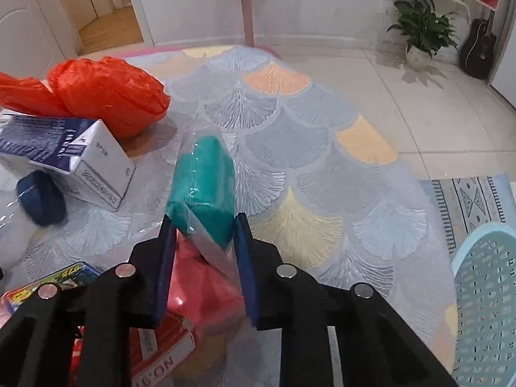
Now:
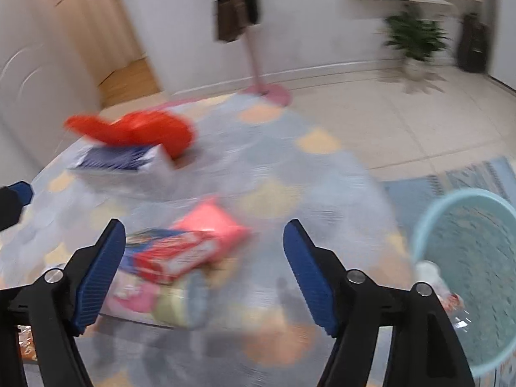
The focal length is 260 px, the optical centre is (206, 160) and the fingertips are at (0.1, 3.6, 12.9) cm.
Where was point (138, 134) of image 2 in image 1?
[68, 100]
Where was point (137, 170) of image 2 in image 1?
[62, 163]
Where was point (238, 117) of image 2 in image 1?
[240, 80]
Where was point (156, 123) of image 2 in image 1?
[97, 81]
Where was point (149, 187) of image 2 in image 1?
[86, 188]
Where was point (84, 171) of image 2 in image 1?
[0, 155]
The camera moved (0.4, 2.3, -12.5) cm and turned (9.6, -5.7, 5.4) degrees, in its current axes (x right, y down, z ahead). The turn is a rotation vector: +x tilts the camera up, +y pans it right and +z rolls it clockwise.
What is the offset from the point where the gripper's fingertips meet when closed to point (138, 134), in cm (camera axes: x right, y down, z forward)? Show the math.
In image 1: (68, 100)
Lens distortion: too large to triangulate
Depth: about 26.8 cm
Right of the camera: about -7.2 cm
Down from the camera: about -2.7 cm
From the fingertips = (right, down, depth) - fingertips = (-7.2, -2.7, 26.8) - (0.1, 3.6, 12.9) = (-7.3, -6.3, 13.9) cm
Is that point where the fingertips would close? no
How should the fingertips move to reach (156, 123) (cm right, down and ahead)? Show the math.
In image 1: (97, 81)
Lens distortion: too large to triangulate
Depth: about 26.7 cm
Right of the camera: about -5.3 cm
Down from the camera: about -3.9 cm
From the fingertips = (right, down, depth) - fingertips = (-5.3, -3.9, 26.7) - (0.1, 3.6, 12.9) = (-5.4, -7.5, 13.8) cm
Is that point where the fingertips would close? no
